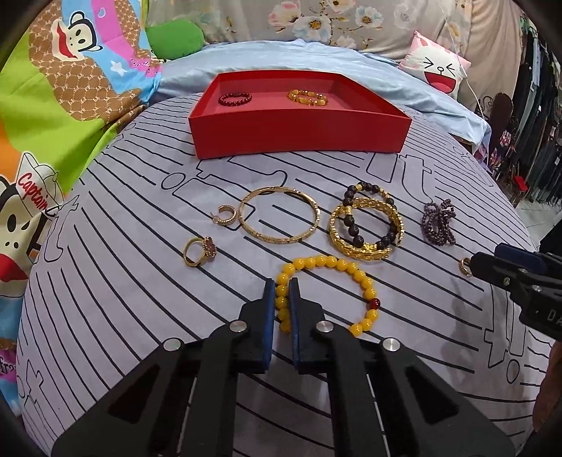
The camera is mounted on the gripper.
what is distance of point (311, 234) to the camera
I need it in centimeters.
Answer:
Around 15.5 cm
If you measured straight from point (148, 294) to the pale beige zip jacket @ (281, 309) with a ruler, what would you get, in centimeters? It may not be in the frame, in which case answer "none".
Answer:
none
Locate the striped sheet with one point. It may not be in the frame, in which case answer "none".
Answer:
(105, 299)
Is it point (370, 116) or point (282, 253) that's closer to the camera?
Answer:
Point (282, 253)
